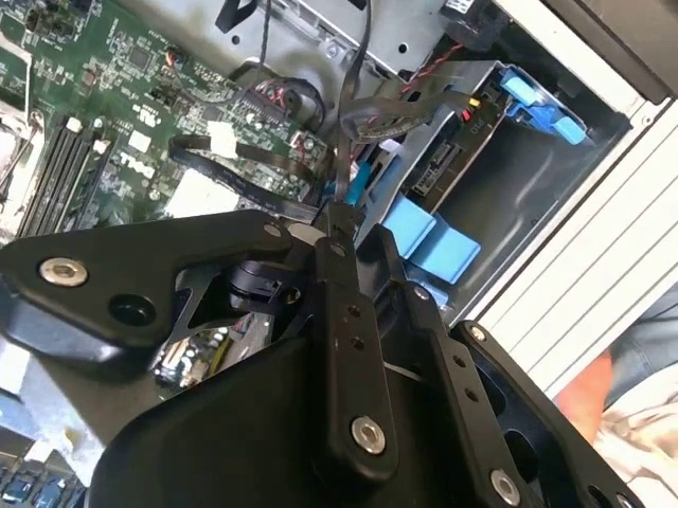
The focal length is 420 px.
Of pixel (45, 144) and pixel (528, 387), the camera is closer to pixel (528, 387).
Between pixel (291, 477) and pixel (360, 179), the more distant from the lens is pixel (360, 179).
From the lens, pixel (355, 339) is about 8.4 cm away.
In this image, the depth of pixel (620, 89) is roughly 17.7 cm.
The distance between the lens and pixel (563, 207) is 20.2 cm.
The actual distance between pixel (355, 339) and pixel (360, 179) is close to 18.4 cm.
